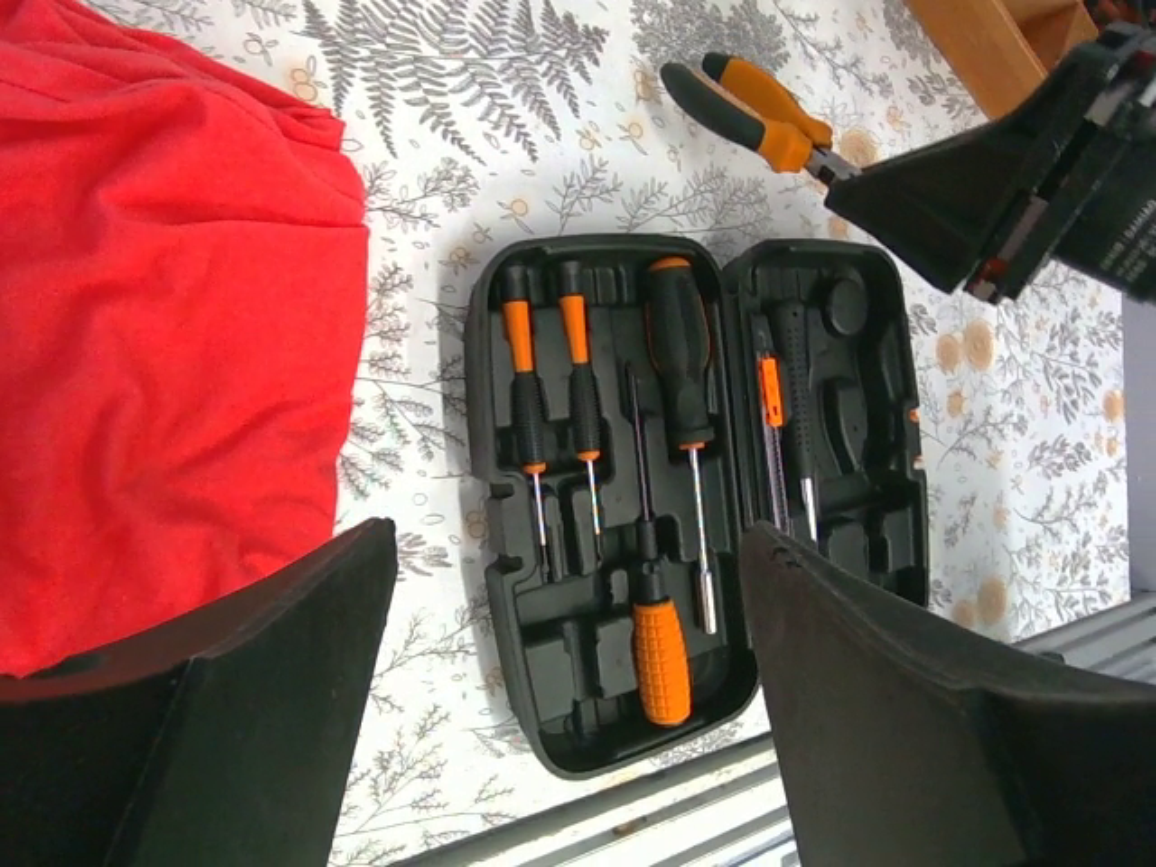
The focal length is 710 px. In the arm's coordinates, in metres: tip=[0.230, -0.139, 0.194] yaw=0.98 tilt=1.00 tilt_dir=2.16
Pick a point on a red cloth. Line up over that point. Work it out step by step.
Red cloth: pixel (183, 233)
Spot straight below the gripper: (356, 493)
Gap right in the image ≈ -0.069 m
Gap up in the image ≈ 0.090 m
Image right, in the arm's axes = (cos(yaw), sin(yaw)) = (cos(0.98), sin(0.98)) = (0.557, 0.830)
Image up, in the arm's axes = (-sin(yaw), cos(yaw)) = (-0.830, 0.557)
Move = gap right * image right + gap up * image up = -0.069 * (0.557, 0.830) + 0.090 * (-0.830, 0.557) = (-0.113, -0.007) m
Target = tip + move = (0.230, -0.139) + (-0.113, -0.007) = (0.117, -0.146) m
Distance to move = sqrt((-0.113)^2 + (-0.007)^2) = 0.113 m
Lined up already (within 0.02 m)? 0.113 >= 0.02, so no
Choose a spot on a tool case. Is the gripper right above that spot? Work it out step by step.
Tool case: pixel (564, 624)
Spot straight below the gripper: (356, 493)
Gap right in the image ≈ 0.094 m
Gap up in the image ≈ -0.065 m
Image right, in the arm's axes = (cos(yaw), sin(yaw)) = (cos(0.98), sin(0.98)) = (0.557, 0.830)
Image up, in the arm's axes = (-sin(yaw), cos(yaw)) = (-0.830, 0.557)
Move = gap right * image right + gap up * image up = 0.094 * (0.557, 0.830) + (-0.065) * (-0.830, 0.557) = (0.106, 0.042) m
Target = tip + move = (0.230, -0.139) + (0.106, 0.042) = (0.336, -0.097) m
Distance to move = sqrt(0.106^2 + 0.042^2) = 0.114 m
Lined up (within 0.02 m)? 0.114 >= 0.02, so no
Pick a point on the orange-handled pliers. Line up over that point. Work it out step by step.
Orange-handled pliers: pixel (732, 98)
Spot straight below the gripper: (356, 493)
Gap right in the image ≈ 0.172 m
Gap up in the image ≈ 0.196 m
Image right, in the arm's axes = (cos(yaw), sin(yaw)) = (cos(0.98), sin(0.98)) = (0.557, 0.830)
Image up, in the arm's axes = (-sin(yaw), cos(yaw)) = (-0.830, 0.557)
Move = gap right * image right + gap up * image up = 0.172 * (0.557, 0.830) + 0.196 * (-0.830, 0.557) = (-0.067, 0.252) m
Target = tip + move = (0.230, -0.139) + (-0.067, 0.252) = (0.163, 0.113) m
Distance to move = sqrt((-0.067)^2 + 0.252^2) = 0.261 m
Lined up already (within 0.02 m)? 0.261 >= 0.02, so no
